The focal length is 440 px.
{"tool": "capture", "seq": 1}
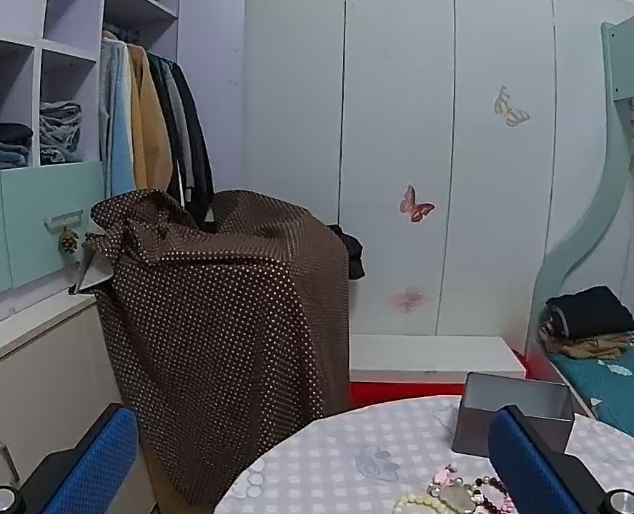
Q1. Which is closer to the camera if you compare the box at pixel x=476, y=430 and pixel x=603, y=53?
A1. The box at pixel x=476, y=430

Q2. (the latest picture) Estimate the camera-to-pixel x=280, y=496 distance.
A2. 0.41 m

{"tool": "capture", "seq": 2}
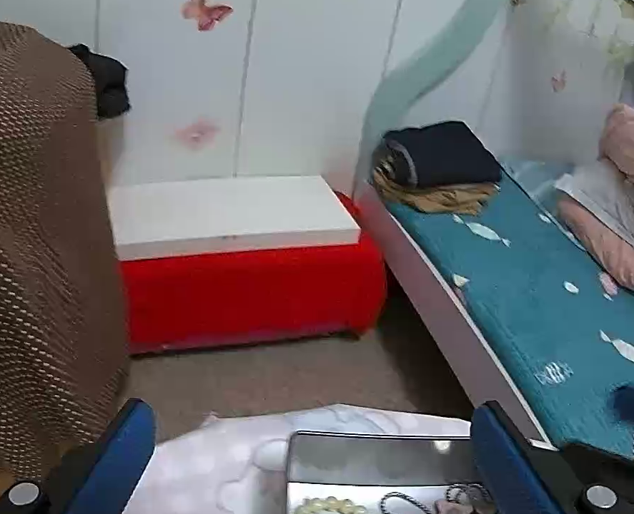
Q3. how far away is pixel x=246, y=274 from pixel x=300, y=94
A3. 0.53 m

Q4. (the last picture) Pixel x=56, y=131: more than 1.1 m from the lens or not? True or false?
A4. False

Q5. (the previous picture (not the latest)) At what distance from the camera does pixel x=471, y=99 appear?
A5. 1.44 m

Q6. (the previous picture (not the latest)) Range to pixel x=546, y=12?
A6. 1.32 m

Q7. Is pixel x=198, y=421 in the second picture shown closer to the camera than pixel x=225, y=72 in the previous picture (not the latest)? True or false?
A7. True

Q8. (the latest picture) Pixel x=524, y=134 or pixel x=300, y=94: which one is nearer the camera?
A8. Pixel x=300, y=94

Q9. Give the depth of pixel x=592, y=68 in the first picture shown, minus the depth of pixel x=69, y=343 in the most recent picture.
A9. 0.78 m

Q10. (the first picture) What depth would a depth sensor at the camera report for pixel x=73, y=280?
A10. 0.90 m

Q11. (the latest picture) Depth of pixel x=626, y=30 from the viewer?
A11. 1.27 m

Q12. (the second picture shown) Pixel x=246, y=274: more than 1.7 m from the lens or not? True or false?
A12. False

